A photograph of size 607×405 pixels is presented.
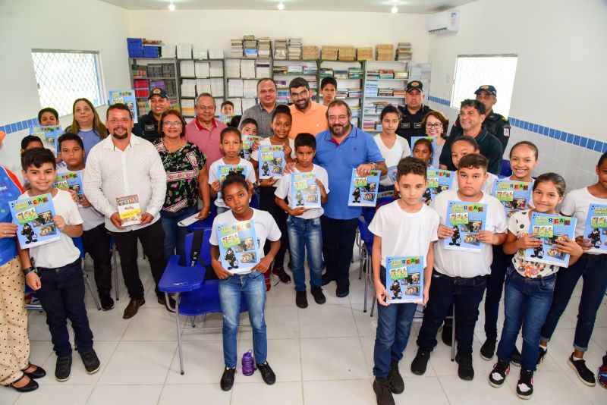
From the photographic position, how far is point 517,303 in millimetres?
2500

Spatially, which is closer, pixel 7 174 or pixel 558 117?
pixel 7 174

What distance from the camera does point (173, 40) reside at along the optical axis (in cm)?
852

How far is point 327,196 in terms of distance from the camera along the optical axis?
330 cm

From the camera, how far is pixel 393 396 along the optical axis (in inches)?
101

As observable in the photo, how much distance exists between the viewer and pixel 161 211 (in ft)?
10.9

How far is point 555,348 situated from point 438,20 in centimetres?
654

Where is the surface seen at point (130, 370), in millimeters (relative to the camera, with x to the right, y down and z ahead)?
(-1219, 1181, 2754)

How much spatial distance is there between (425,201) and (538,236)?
81 cm

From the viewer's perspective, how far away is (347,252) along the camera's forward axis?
137 inches

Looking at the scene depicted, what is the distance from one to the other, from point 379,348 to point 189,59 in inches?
303

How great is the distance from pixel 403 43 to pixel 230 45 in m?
3.79

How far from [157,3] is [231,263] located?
7.04 m

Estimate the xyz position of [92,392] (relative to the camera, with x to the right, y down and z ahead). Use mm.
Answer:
(-1381, 1242, 2561)

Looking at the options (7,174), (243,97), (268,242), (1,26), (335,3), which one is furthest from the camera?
(243,97)

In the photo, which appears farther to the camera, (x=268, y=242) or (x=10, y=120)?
(x=10, y=120)

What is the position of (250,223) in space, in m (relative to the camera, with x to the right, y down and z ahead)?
(-0.33, 0.13, 2.40)

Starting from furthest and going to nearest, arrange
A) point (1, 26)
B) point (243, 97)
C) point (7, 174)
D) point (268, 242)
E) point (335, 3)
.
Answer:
point (243, 97) > point (335, 3) > point (1, 26) > point (268, 242) > point (7, 174)

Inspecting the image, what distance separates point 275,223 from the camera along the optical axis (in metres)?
2.62

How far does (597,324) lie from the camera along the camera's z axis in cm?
339

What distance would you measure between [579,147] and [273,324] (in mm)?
3601

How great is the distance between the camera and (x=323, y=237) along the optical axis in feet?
11.7
